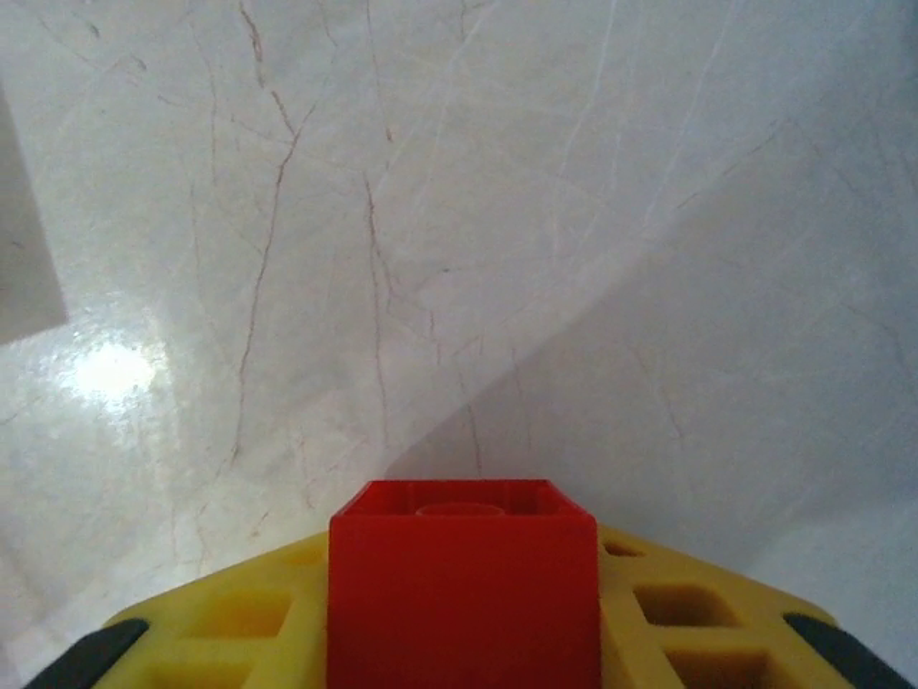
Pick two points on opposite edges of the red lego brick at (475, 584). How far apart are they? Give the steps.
True span ≈ 3.0 cm
Edges: (329, 584), (597, 584)
Span in the image = 597 - 329 = 268 px
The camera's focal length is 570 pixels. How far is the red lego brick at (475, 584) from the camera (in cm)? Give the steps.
Depth = focal length · true span / span in the image = 570 · 3.0 / 268 = 6.4 cm
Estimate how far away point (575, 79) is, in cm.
10.4
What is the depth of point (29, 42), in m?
0.107
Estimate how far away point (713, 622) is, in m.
0.064
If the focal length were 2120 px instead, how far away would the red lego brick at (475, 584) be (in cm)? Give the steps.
Depth = focal length · true span / span in the image = 2120 · 3.0 / 268 = 23.7 cm
